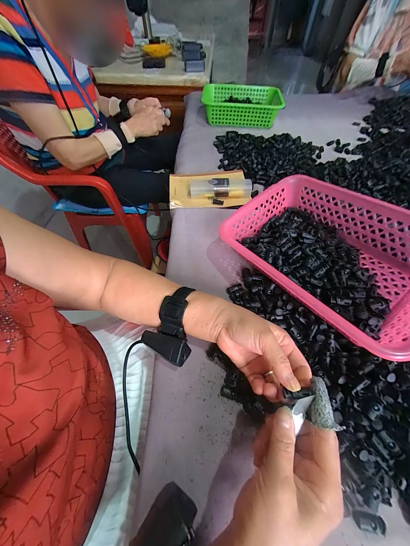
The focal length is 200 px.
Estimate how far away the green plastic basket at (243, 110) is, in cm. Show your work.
Edge pixels: (201, 100), (285, 105)
True size ~ 33.0 cm
Apparent size = sqrt((285 - 201)**2 + (105 - 100)**2) = 84 px
Depth = focal length * true size / apparent size = 200 * 33.0 / 84 = 78.6 cm
